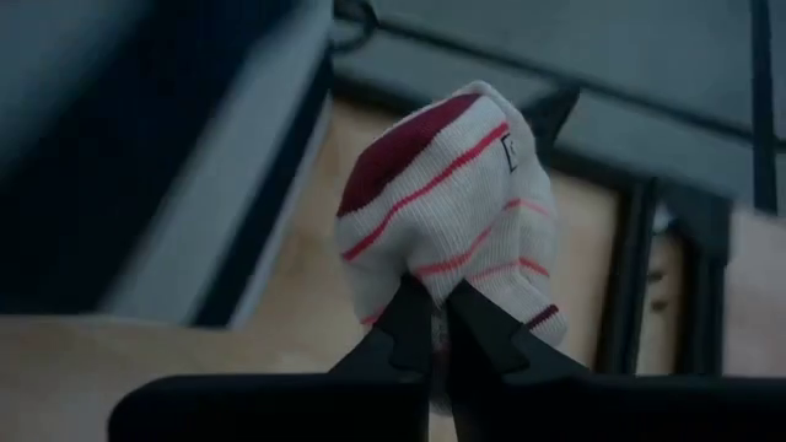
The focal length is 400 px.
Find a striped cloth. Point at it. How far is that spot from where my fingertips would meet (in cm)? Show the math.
Where the fingertips would meet: at (434, 291), depth ≈ 10.9 cm
Striped cloth: at (446, 209), depth ≈ 8.9 cm
Ahead = object depth − fingertip depth = 8.9 − 10.9 = -2.0 cm
Right of the fingertips ≈ 0.1 cm
Down from the fingertips ≈ -2.2 cm
Straight-line distance = √(ahead² + right² + down²) = √((-2.0)² + 0.1² + (-2.2)²) = 3.0 cm
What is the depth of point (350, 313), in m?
0.282
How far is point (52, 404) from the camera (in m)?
0.250
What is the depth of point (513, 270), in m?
0.104
